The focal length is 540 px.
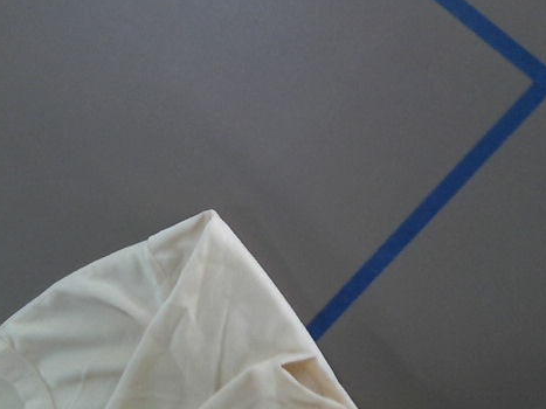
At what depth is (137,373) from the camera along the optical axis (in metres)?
0.306

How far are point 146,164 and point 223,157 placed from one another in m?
0.047

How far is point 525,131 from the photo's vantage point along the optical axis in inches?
11.45

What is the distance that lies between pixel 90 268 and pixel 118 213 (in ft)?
0.119

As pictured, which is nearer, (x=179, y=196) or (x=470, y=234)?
(x=470, y=234)

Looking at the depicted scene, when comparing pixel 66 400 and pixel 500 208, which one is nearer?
pixel 500 208

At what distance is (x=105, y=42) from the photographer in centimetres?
32.4

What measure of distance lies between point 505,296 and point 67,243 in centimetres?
25.0

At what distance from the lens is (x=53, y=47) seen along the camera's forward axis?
0.328 metres

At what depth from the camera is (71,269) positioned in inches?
12.67

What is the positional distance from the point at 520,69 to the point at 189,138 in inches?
7.26

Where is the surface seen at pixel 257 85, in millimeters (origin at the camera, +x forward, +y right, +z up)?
(311, -9, 68)

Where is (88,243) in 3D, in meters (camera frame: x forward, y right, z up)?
(0.321, -0.111, -0.024)

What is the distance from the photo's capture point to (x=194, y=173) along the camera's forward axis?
12.36 inches

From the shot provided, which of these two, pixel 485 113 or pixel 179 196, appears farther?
pixel 179 196

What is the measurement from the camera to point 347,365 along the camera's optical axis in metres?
0.299

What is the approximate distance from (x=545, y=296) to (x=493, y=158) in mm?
76

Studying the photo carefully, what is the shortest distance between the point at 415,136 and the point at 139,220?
16.5 cm

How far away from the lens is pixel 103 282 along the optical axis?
0.315 metres

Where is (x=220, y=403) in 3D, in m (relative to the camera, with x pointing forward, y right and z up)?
(0.293, -0.029, -0.108)

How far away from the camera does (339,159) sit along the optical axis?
0.303m
